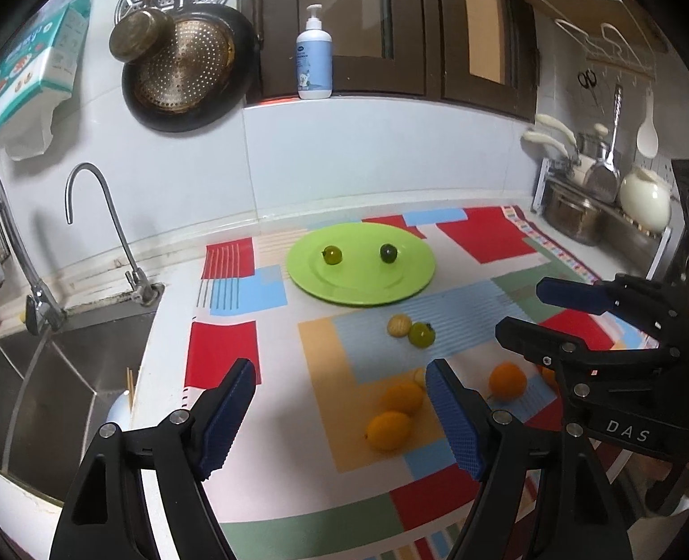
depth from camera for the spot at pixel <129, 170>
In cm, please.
Depth: 33.6 cm.

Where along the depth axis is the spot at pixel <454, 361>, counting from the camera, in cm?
Looks like 26.7 cm.

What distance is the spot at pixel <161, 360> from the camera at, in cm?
26.6 cm.

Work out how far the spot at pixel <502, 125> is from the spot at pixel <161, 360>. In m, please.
I'd say 0.769 m.

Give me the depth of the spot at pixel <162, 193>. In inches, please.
The spot at pixel <162, 193> sits about 15.1 in away.

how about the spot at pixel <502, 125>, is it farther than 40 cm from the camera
yes

